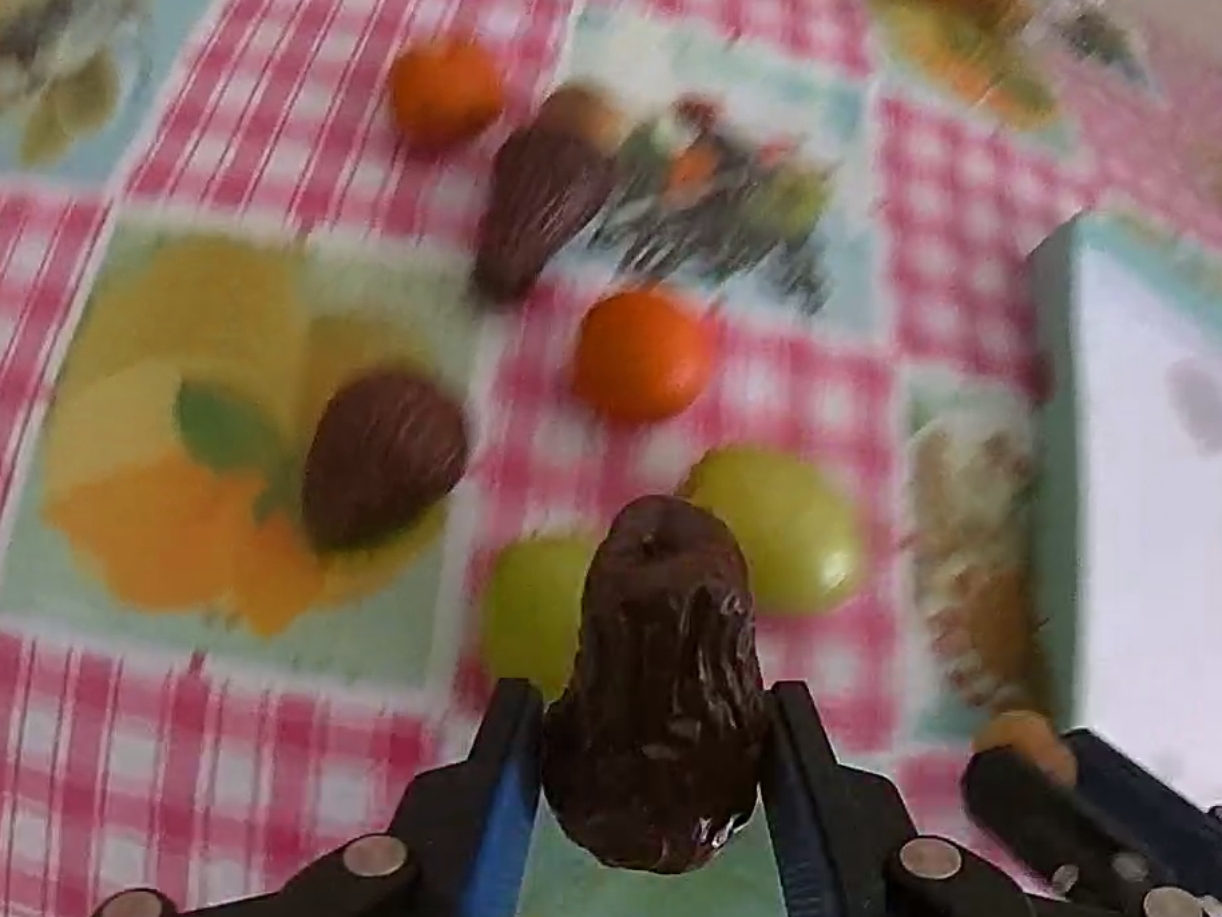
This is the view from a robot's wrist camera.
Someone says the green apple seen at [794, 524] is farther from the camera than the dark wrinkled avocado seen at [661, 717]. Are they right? yes
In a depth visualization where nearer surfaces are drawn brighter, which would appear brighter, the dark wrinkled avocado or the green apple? the dark wrinkled avocado
